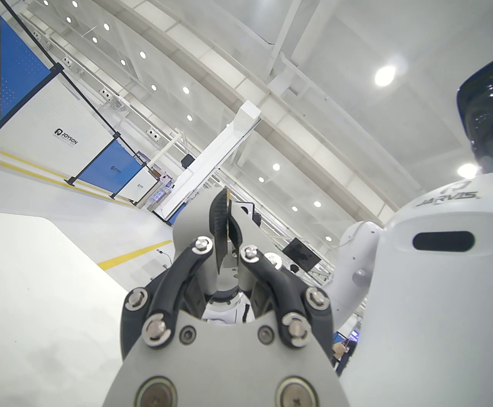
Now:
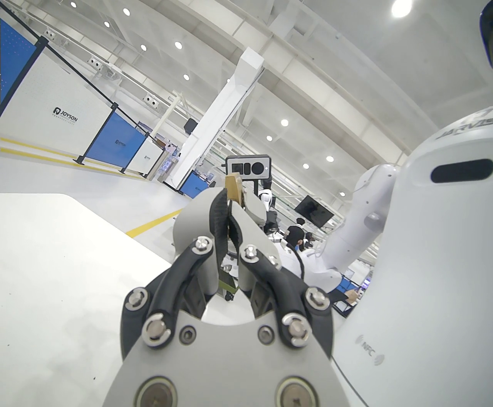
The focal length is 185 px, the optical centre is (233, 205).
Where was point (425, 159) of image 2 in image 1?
[406, 225]
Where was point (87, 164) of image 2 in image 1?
[78, 186]
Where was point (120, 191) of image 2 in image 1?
[106, 216]
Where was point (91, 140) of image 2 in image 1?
[87, 164]
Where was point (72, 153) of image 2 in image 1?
[65, 174]
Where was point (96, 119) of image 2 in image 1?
[96, 145]
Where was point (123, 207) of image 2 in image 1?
[105, 234]
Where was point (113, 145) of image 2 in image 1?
[108, 170]
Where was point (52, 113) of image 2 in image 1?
[53, 134]
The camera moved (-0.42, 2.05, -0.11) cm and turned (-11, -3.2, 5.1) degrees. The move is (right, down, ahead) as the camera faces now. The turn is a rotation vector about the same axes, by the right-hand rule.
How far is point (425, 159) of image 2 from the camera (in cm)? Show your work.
In image 1: (406, 225)
Lens distortion: too large to triangulate
Estimated depth ≈ 23.2 cm
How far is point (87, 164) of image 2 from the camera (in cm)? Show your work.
In image 1: (78, 186)
Lens distortion: too large to triangulate
Estimated depth ≈ 303.3 cm
